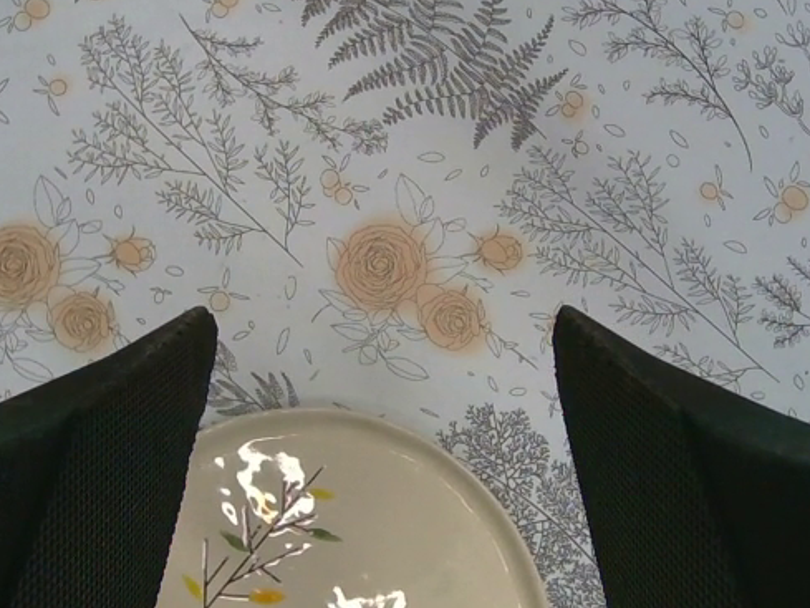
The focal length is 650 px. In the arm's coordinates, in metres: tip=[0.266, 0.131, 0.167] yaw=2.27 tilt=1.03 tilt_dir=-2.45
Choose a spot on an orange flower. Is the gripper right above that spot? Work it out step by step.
Orange flower: at (381, 270)
Going straight down, the gripper lands at: (380, 332)
Gap right in the picture ≈ 0.000 m
Gap up in the picture ≈ 0.028 m
Picture right, in the arm's axes = (cos(yaw), sin(yaw)) = (cos(2.27), sin(2.27)) = (-0.644, 0.765)
Picture up, in the arm's axes = (-sin(yaw), cos(yaw)) = (-0.765, -0.644)
Move = gap right × picture right + gap up × picture up = 0.000 × (-0.644, 0.765) + 0.028 × (-0.765, -0.644) = (-0.021, -0.018) m
Target = tip + move = (0.266, 0.131) + (-0.021, -0.018) = (0.245, 0.113) m
Distance to move = √((-0.021)² + (-0.018)²) = 0.028 m
Lined up (within 0.02 m)? 0.028 ≥ 0.02, so no
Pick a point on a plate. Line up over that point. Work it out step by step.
Plate: at (327, 519)
Going straight down, the gripper lands at: (380, 332)
Gap right in the picture ≈ -0.023 m
Gap up in the picture ≈ -0.082 m
Picture right, in the arm's axes = (cos(yaw), sin(yaw)) = (cos(2.27), sin(2.27)) = (-0.644, 0.765)
Picture up, in the arm's axes = (-sin(yaw), cos(yaw)) = (-0.765, -0.644)
Move = gap right × picture right + gap up × picture up = -0.023 × (-0.644, 0.765) + (-0.082) × (-0.765, -0.644) = (0.078, 0.035) m
Target = tip + move = (0.266, 0.131) + (0.078, 0.035) = (0.344, 0.166) m
Distance to move = √(0.078² + 0.035²) = 0.085 m
Lined up before moving (within 0.02 m)? 0.085 ≥ 0.02, so no
